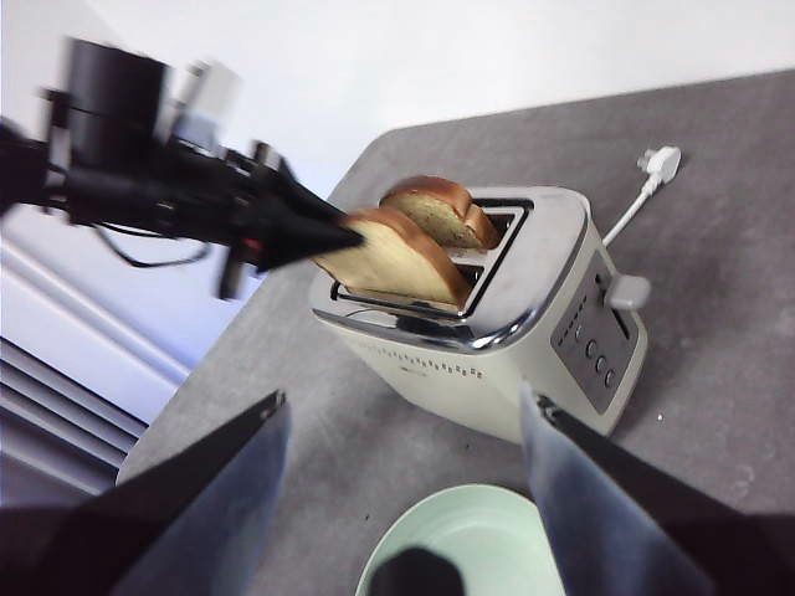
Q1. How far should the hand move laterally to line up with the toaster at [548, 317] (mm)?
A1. Right 94 mm.

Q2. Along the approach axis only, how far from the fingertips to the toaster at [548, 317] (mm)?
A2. 227 mm.

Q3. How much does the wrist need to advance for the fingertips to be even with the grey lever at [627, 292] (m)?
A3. 0.26 m.

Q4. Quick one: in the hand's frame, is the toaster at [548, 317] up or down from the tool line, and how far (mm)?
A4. Down 75 mm.

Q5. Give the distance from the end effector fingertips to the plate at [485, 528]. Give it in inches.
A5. 15 in.

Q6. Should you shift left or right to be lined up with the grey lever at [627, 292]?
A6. Right.

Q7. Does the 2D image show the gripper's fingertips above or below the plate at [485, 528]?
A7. Above.

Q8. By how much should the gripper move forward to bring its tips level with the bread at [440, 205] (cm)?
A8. 33 cm.

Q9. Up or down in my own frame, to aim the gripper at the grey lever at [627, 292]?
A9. Down.

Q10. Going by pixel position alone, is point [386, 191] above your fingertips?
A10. Yes.

